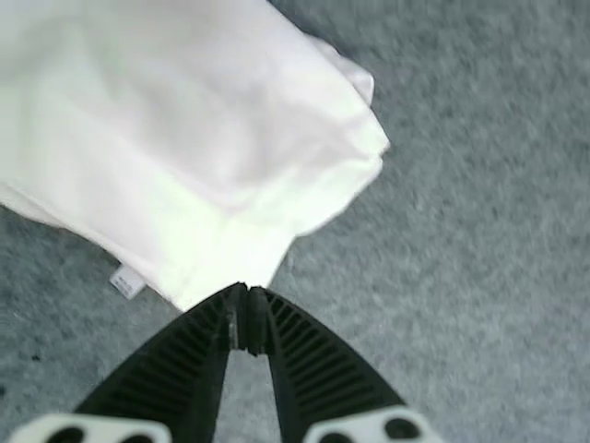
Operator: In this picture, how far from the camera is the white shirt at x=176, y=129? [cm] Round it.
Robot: Roughly 19 cm.
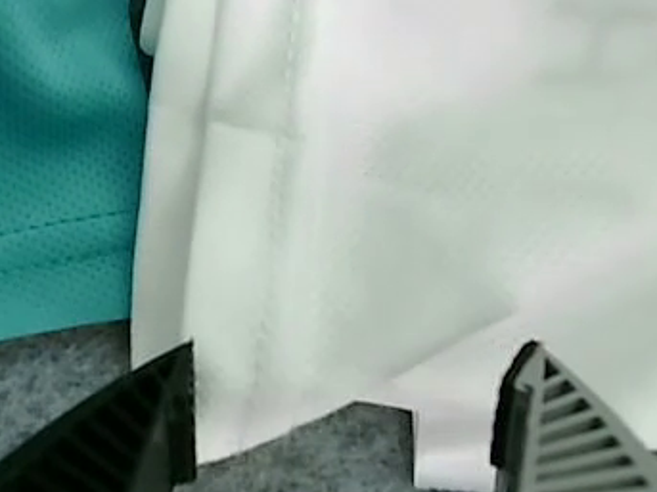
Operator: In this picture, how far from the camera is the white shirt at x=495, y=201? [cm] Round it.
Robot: Roughly 14 cm.
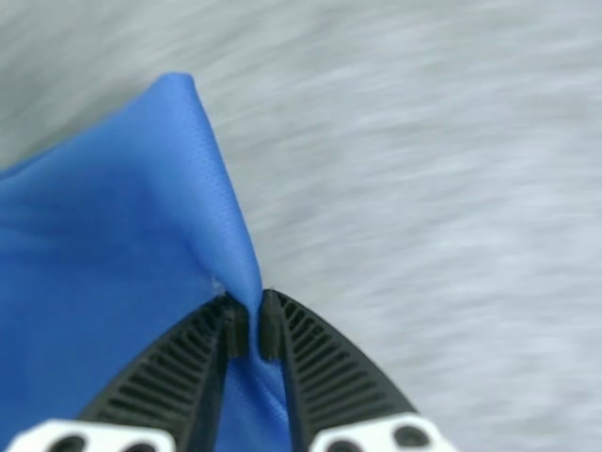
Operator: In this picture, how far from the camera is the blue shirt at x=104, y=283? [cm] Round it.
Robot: Roughly 15 cm.
